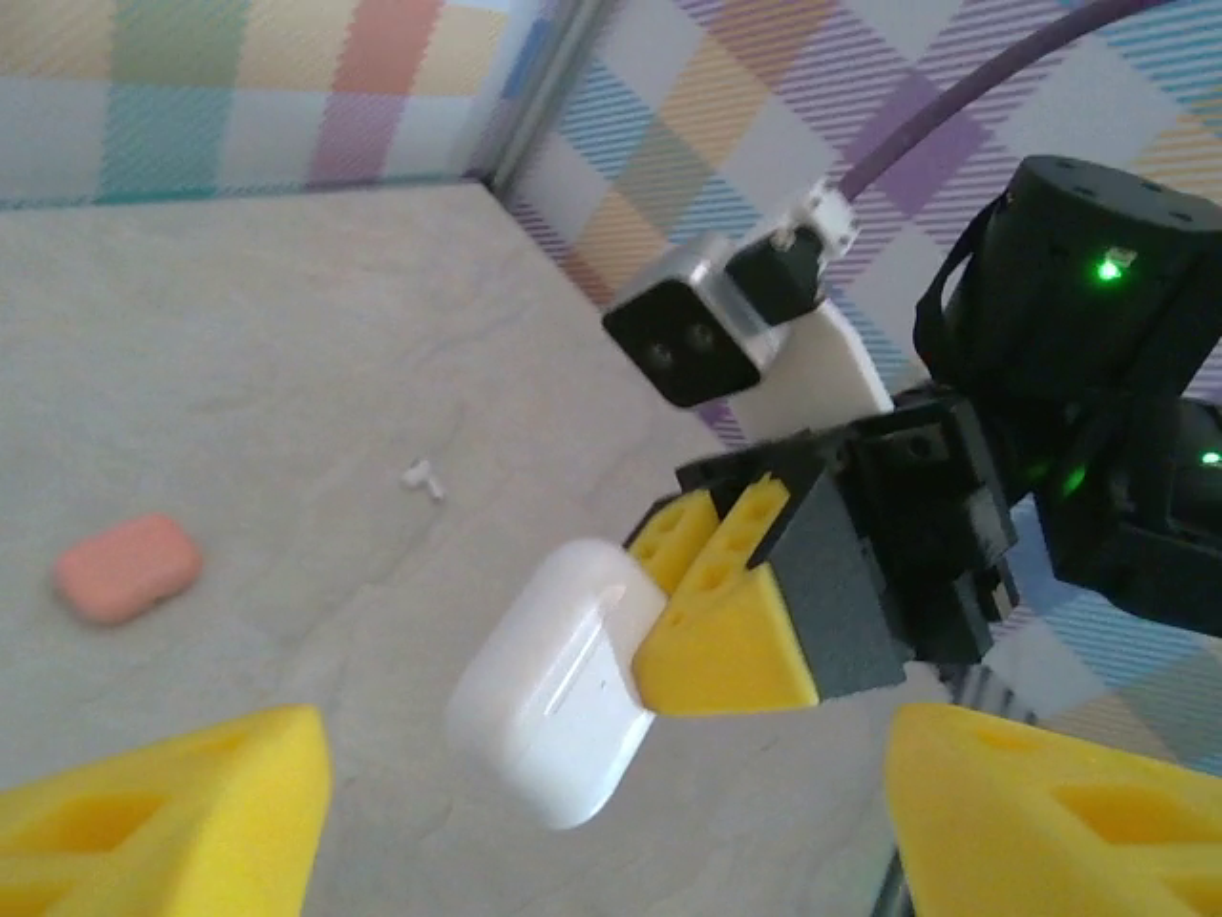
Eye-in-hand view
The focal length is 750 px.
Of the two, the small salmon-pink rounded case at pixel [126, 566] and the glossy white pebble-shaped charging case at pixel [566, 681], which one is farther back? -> That's the small salmon-pink rounded case.
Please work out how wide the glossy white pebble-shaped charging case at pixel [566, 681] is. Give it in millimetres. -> 42 millimetres
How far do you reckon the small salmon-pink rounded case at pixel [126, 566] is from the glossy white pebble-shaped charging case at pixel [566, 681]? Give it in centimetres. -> Somewhere around 31.0 centimetres.
